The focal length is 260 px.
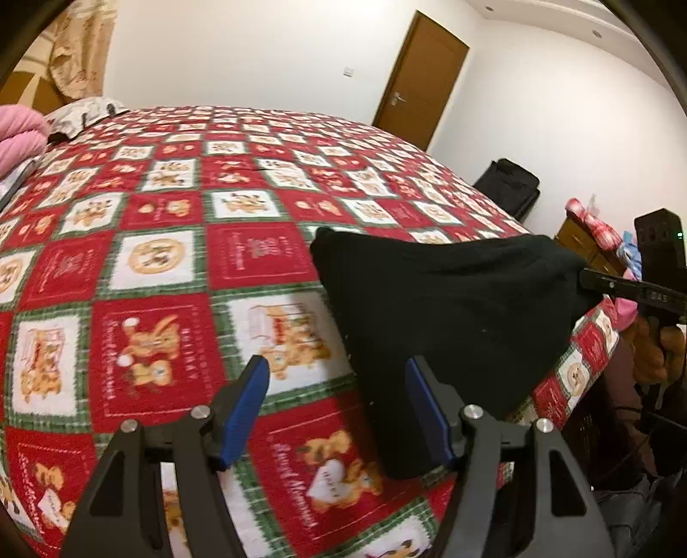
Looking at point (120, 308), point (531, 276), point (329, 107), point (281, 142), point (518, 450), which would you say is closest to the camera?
point (518, 450)

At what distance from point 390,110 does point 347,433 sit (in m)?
2.920

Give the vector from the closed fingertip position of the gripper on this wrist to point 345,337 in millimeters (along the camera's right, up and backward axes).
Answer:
(7, 7, -36)

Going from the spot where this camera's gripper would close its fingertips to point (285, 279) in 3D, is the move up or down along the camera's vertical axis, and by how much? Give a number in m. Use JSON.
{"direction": "up", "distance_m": 0.046}

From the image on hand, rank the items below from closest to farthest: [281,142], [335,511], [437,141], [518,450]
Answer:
[518,450] < [335,511] < [281,142] < [437,141]

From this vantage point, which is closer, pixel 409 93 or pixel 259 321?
pixel 259 321

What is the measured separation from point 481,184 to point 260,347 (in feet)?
8.913

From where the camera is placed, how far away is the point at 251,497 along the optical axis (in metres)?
0.106

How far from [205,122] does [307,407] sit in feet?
2.740

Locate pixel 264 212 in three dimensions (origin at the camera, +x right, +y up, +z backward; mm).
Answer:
(-81, 92, -284)

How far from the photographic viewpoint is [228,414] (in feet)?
0.244

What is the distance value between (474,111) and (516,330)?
10.493ft

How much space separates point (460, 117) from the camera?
2.307m

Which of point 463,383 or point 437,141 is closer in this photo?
point 463,383

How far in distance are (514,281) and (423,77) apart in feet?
9.968

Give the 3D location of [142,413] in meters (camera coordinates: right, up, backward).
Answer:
(-0.110, -0.069, -0.109)

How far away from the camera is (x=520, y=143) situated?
180.0 cm

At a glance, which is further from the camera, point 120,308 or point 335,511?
point 120,308

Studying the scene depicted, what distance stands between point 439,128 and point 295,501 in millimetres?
3501

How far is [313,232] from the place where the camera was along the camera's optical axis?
27.9cm

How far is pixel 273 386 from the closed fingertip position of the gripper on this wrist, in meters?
0.049

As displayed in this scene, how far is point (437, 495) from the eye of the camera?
13.9 cm

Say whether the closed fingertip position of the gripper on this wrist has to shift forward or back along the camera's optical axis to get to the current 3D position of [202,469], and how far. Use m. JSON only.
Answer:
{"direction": "back", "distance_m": 0.080}

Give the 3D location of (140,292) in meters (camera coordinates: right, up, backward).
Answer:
(-0.146, 0.000, -0.157)

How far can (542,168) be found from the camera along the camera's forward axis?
167.8 centimetres

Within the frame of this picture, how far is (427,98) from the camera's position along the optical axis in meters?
2.210

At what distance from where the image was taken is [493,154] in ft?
6.873
